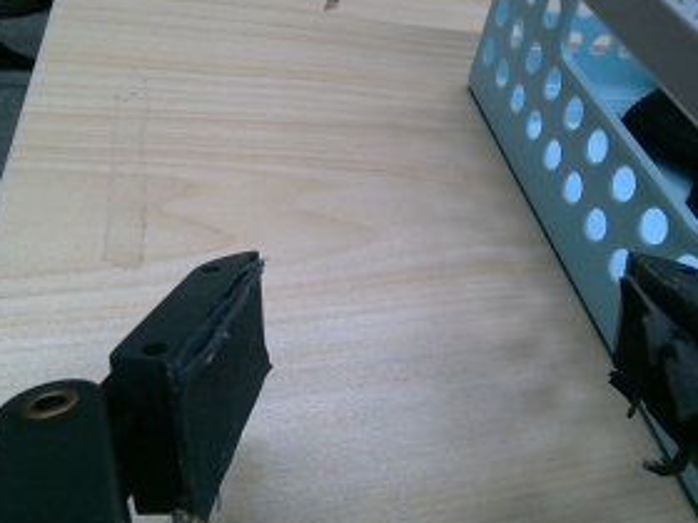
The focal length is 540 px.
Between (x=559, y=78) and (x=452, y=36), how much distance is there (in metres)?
0.115

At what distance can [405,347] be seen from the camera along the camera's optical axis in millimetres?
141

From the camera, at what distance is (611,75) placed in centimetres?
23.3

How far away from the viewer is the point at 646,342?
8.3cm

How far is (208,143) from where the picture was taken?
0.179m

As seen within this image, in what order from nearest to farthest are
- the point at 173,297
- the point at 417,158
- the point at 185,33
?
the point at 173,297 < the point at 417,158 < the point at 185,33

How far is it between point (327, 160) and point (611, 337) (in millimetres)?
105

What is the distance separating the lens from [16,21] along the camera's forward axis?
129.6 centimetres

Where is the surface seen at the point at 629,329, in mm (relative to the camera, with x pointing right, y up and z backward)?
(49, -12, -91)

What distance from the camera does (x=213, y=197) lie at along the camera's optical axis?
0.164 m

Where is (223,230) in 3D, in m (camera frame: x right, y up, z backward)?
(-0.035, 0.009, -0.156)

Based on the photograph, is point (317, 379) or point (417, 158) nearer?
point (317, 379)

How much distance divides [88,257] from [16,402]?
0.083 m

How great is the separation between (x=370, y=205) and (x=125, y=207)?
71 mm

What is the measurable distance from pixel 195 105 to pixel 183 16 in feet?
0.202

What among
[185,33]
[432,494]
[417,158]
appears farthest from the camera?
[185,33]

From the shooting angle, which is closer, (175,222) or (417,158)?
(175,222)

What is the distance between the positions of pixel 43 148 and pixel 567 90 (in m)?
0.157

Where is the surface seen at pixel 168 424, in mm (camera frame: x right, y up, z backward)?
(-22, -20, -68)

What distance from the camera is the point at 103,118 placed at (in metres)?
0.178

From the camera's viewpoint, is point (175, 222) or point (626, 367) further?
point (175, 222)

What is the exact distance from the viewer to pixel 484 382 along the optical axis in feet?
0.453

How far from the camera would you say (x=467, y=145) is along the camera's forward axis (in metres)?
0.205
